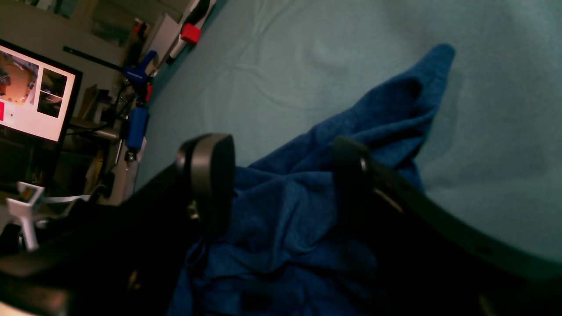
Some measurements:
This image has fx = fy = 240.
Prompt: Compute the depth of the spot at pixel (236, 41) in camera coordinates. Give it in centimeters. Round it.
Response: 38 cm.

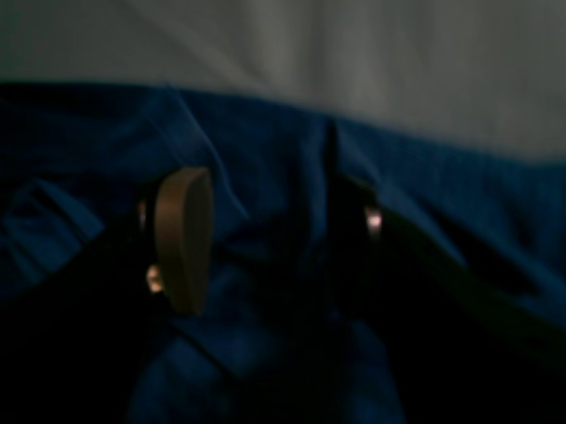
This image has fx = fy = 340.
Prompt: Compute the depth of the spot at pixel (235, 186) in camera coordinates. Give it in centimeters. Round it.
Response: 18 cm.

